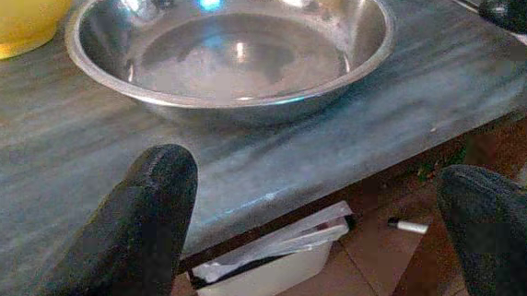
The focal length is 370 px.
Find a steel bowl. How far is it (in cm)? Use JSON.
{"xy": [249, 41], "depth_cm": 23.0}
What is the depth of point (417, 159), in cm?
19.1
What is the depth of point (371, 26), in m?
0.21
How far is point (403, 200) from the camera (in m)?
1.01
